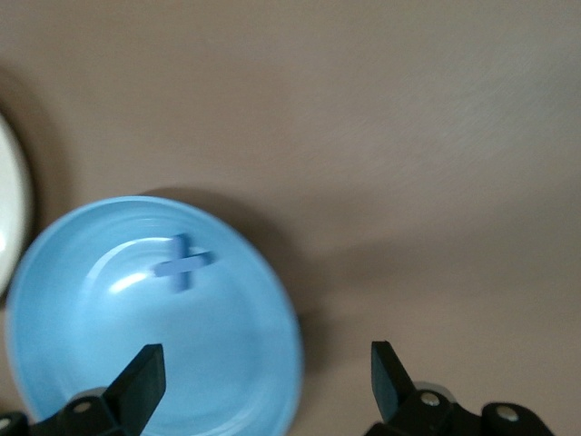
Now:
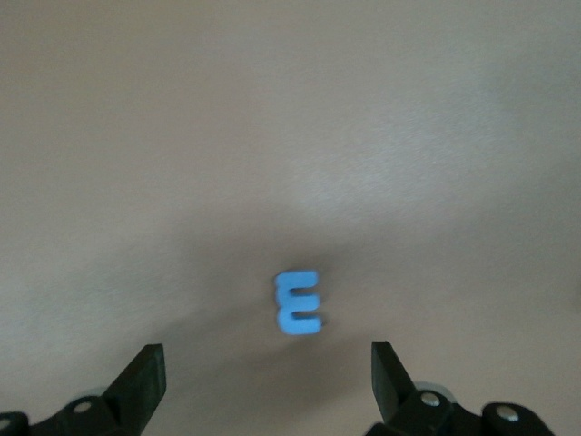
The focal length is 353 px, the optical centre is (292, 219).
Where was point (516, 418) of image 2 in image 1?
on the gripper
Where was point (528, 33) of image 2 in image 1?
out of view
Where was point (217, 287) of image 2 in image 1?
[551, 70]
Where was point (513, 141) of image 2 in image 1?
out of view
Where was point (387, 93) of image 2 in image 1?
out of view
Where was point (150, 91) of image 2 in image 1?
out of view
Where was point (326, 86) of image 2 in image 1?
out of view
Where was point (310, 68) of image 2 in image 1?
out of view
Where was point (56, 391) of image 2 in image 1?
[349, 178]
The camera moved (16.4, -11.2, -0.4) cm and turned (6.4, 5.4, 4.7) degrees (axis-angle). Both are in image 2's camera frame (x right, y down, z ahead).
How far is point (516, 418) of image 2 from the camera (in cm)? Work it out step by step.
Same point in image 1: it moves with the camera, so can't triangulate
Depth: about 9.2 cm
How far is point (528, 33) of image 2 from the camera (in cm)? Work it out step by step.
Same point in image 1: out of view, so can't triangulate
Depth: about 20.6 cm
